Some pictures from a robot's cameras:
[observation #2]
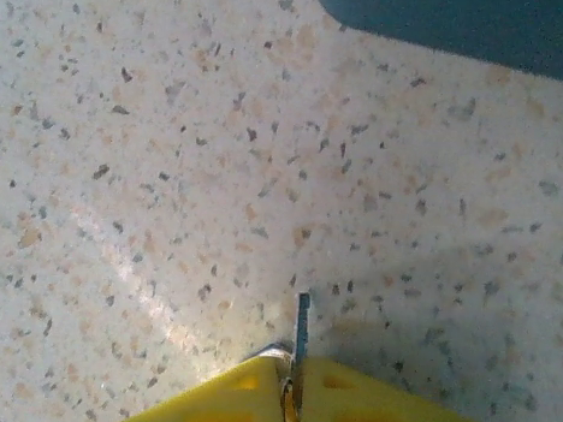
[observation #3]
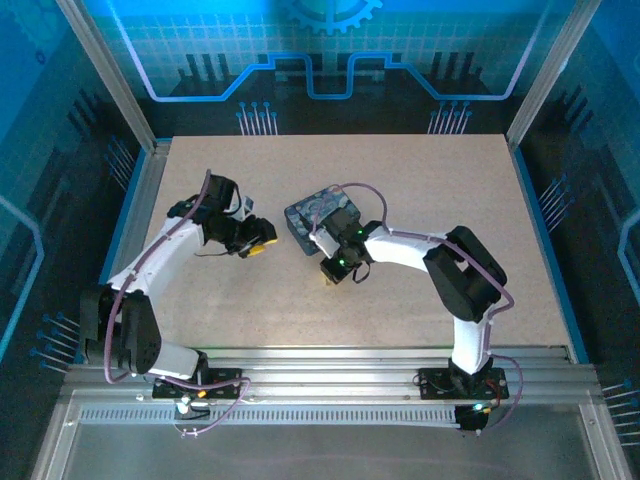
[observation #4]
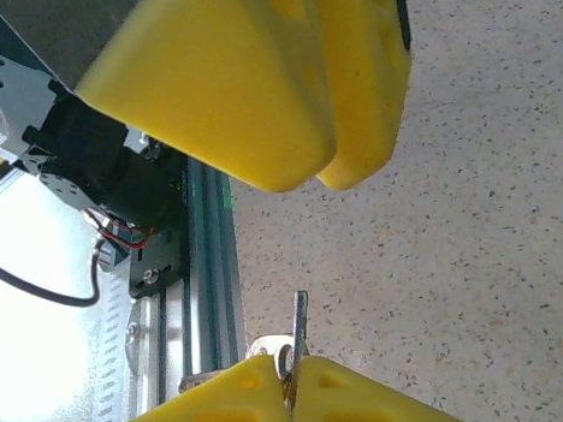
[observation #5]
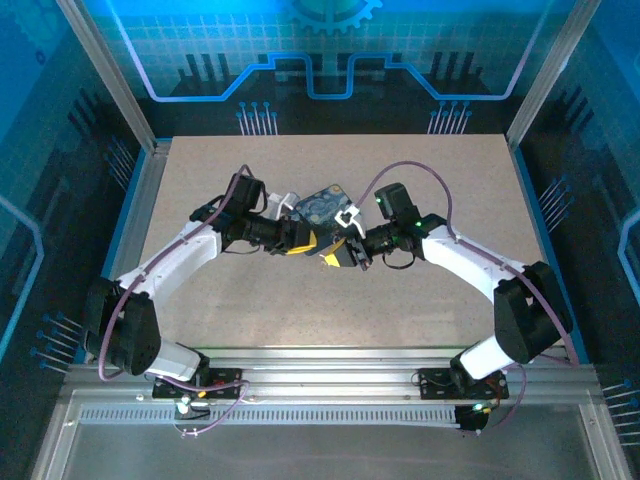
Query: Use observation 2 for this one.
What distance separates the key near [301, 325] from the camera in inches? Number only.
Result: 3.8
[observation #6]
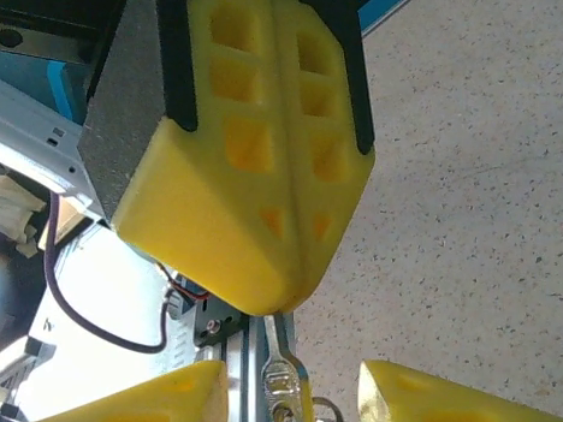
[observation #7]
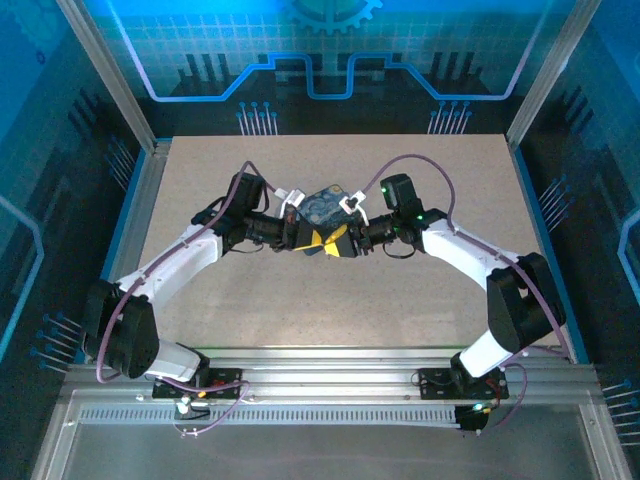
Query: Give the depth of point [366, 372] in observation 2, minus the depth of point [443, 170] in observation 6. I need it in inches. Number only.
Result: -10.8
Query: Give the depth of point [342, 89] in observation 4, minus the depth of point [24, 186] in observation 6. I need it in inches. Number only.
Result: -124.7
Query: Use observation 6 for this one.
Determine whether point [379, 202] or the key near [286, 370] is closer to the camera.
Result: key near [286, 370]
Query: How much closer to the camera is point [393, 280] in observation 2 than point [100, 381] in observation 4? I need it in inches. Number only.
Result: 13.0
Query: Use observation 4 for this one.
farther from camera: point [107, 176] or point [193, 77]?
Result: point [107, 176]
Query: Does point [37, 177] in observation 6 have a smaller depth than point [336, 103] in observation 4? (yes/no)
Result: No.
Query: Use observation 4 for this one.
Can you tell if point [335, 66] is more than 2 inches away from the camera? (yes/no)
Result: Yes.
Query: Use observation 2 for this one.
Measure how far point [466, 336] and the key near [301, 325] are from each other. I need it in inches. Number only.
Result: 1.3
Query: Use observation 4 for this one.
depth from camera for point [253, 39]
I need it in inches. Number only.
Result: 2.5
